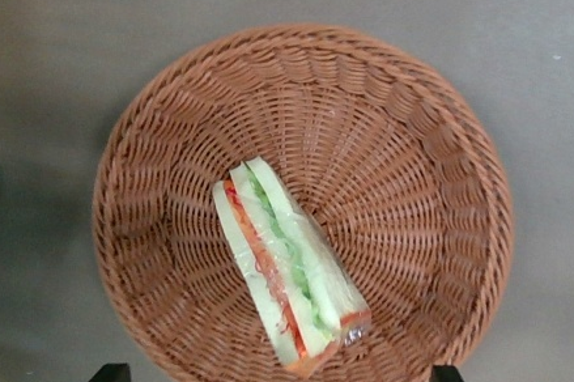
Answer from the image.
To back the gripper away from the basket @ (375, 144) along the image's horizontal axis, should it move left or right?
left
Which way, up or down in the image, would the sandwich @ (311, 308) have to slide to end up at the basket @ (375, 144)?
up
